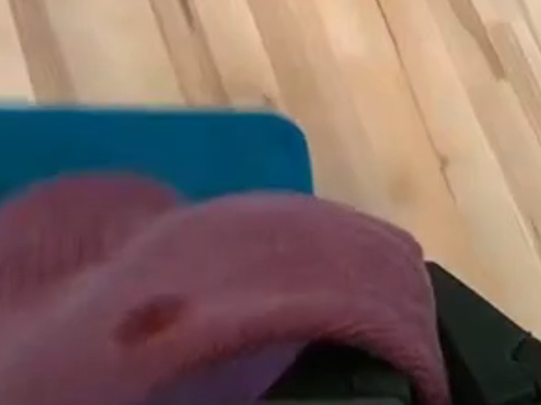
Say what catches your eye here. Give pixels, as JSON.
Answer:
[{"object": "hat", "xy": [134, 307]}]

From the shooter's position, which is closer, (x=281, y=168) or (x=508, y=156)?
(x=281, y=168)

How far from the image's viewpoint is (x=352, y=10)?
39.8cm

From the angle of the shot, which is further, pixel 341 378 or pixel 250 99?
pixel 250 99

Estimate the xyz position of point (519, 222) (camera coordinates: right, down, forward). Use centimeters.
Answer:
(16.4, 1.3, 37.9)

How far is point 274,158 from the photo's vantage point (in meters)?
0.278

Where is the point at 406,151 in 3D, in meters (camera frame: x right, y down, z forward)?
(0.086, -0.032, 0.373)

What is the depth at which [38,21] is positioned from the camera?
33.5 cm

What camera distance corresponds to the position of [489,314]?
0.258 ft

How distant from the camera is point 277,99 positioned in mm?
359

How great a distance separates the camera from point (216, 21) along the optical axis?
0.366 m

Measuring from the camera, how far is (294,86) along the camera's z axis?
1.199 ft

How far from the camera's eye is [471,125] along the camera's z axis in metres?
0.394

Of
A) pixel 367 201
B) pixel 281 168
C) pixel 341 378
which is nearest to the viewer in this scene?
pixel 341 378

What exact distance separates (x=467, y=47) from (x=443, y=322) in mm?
380

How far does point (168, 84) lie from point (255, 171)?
9.9 centimetres

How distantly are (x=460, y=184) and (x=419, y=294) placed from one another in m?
0.314

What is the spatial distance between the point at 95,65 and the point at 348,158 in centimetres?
14.9
